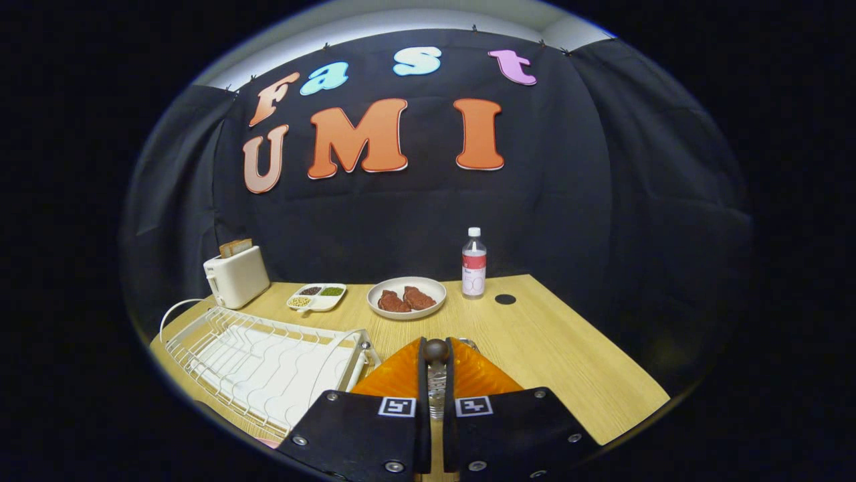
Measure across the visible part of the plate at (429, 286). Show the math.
Real size: about 18.8 cm
Opposite edges: (367, 298), (445, 298)
Size in pixels = 445 - 367 = 78 px
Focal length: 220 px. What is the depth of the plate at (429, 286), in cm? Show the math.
Distance = focal length * real size / size in pixels = 220 * 18.8 / 78 = 53.0 cm
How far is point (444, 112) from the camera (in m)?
0.541
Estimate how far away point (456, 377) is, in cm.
9.0
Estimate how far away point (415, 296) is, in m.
0.498
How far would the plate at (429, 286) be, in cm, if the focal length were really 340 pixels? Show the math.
Distance = focal length * real size / size in pixels = 340 * 18.8 / 78 = 81.9 cm
